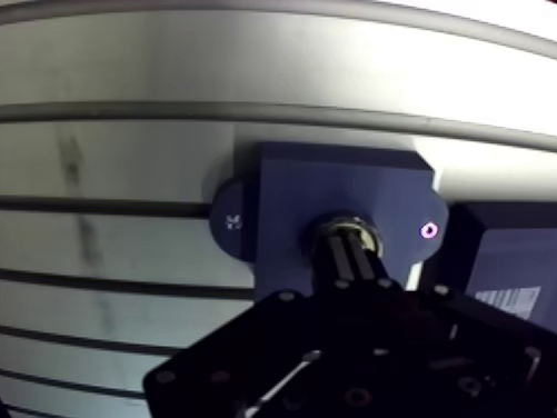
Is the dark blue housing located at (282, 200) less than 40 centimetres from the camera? Yes.
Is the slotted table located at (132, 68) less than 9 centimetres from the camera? No.
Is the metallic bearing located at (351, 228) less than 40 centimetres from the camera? Yes.
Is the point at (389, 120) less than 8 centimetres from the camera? No.
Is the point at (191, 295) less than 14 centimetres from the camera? No.
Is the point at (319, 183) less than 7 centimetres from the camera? No.
